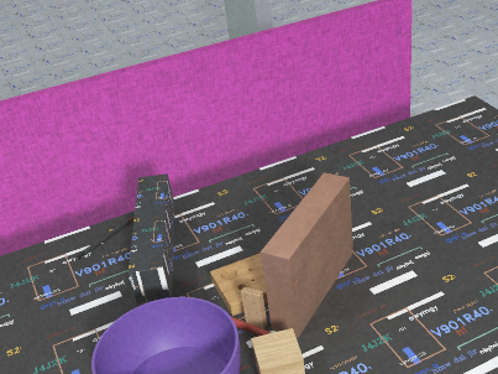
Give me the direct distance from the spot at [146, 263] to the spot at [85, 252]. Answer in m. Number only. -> 0.17
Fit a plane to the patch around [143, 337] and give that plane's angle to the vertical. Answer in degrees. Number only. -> 15
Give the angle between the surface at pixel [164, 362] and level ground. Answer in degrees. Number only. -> 0
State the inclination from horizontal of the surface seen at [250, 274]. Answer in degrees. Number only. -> 1
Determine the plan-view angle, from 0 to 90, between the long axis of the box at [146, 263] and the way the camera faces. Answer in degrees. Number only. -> 1
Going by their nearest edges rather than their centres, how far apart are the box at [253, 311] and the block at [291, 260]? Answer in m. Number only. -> 0.01
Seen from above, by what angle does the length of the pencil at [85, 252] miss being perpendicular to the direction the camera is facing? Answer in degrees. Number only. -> 51
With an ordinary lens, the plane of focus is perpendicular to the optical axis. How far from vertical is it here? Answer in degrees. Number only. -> 34
